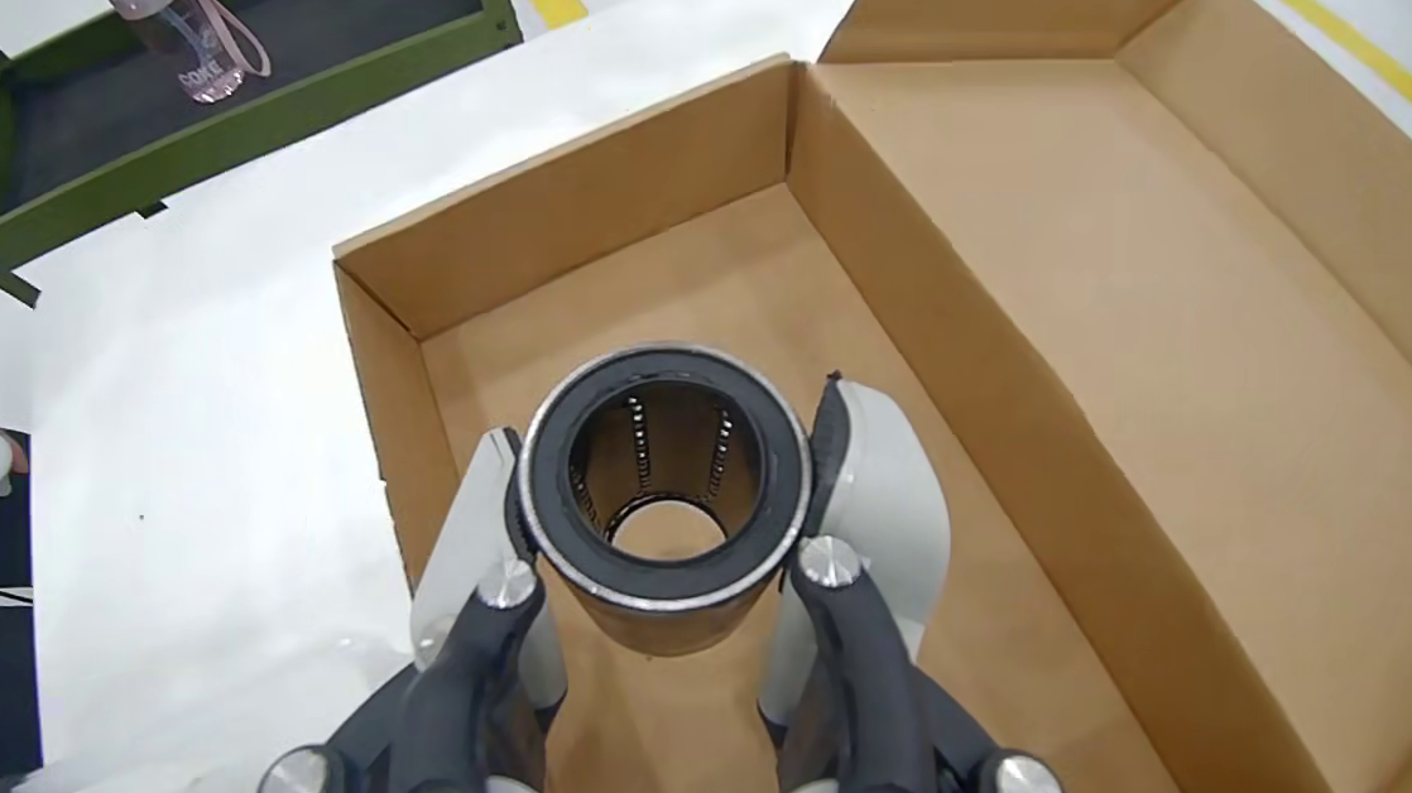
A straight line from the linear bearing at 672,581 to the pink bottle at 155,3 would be 35.5 inches long.
